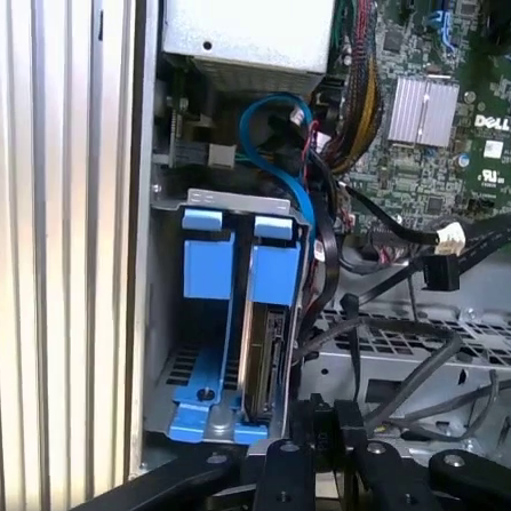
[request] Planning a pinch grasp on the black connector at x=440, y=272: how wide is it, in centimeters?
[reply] 1.4 cm
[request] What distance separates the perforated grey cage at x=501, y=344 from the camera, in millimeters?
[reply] 328 mm
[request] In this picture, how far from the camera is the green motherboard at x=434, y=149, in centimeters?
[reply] 32.4 cm
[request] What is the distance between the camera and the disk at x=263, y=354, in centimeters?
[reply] 22.0 cm
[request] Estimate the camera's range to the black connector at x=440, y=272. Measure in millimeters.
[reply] 168 mm
